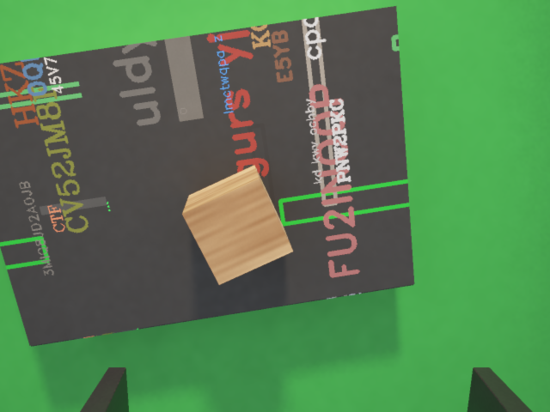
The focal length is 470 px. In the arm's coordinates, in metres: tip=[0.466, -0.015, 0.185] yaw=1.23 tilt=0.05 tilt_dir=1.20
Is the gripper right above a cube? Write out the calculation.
Cube: at (236, 225)
Where the gripper would land: (270, 273)
Gap right in the image ≈ -0.016 m
Gap up in the image ≈ 0.033 m
Image right, in the arm's axes = (cos(yaw), sin(yaw)) = (cos(1.23), sin(1.23)) = (0.334, 0.942)
Image up, in the arm's axes = (-sin(yaw), cos(yaw)) = (-0.942, 0.334)
Move = gap right × image right + gap up × image up = -0.016 × (0.334, 0.942) + 0.033 × (-0.942, 0.334) = (-0.036, -0.004) m
Target = tip + move = (0.466, -0.015) + (-0.036, -0.004) = (0.430, -0.019) m
Length of the move = √((-0.036)² + (-0.004)²) = 0.036 m
Lined up (within 0.02 m)? 0.036 ≥ 0.02, so no
